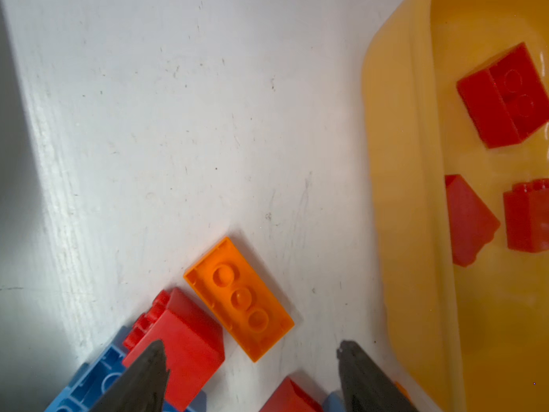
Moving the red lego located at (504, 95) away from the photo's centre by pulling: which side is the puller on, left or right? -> right
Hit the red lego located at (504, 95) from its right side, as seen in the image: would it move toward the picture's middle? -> yes
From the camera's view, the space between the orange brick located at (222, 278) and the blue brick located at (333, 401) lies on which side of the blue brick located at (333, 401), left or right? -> left
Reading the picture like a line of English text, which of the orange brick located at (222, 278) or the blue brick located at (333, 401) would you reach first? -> the orange brick
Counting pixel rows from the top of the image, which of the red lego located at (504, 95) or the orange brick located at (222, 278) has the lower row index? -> the red lego
